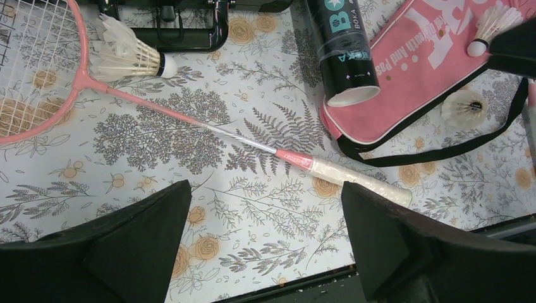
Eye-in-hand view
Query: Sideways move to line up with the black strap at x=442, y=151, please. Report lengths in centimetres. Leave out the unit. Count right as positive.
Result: 28.5
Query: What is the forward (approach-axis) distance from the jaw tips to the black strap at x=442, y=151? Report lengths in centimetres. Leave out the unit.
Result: 20.5
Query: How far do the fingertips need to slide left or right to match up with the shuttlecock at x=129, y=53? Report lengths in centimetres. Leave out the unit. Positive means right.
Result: -14.0
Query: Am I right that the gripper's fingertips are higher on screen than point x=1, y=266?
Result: yes
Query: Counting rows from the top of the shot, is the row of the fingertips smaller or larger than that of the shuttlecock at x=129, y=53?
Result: larger
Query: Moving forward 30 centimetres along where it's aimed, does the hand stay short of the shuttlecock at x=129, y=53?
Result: no
